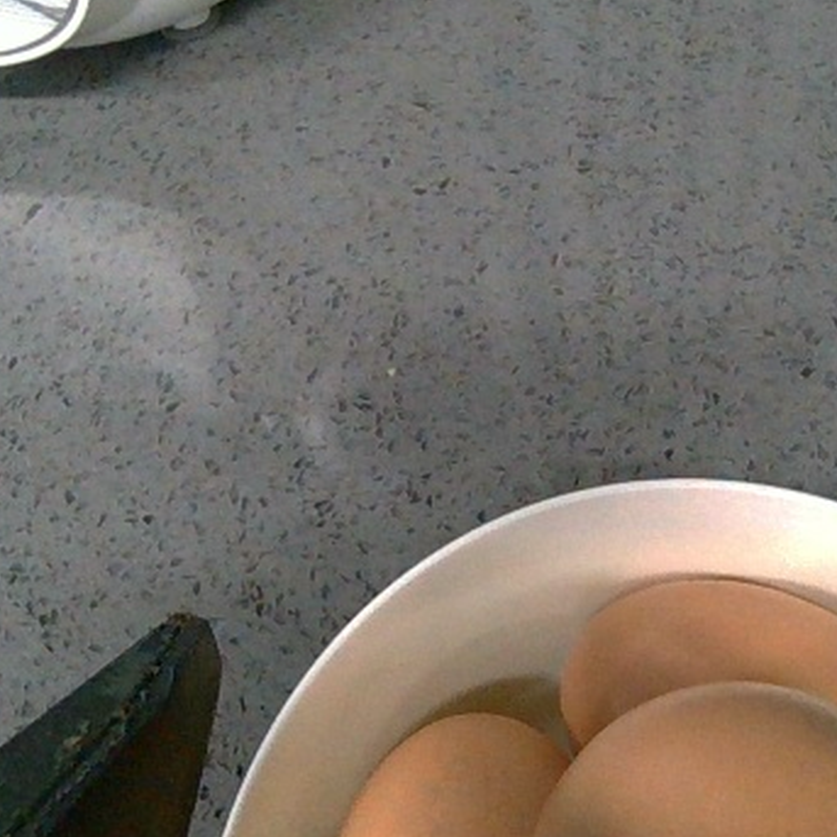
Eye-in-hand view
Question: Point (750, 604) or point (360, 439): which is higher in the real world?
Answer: point (750, 604)

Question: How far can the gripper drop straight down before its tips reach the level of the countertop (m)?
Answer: 0.070

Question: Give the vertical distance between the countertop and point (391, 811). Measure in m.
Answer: 0.042

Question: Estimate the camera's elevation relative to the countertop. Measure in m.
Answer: 0.167

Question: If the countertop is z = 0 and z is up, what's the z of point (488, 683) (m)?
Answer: 0.032

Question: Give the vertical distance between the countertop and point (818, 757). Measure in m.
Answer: 0.053

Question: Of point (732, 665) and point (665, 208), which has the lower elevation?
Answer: point (665, 208)

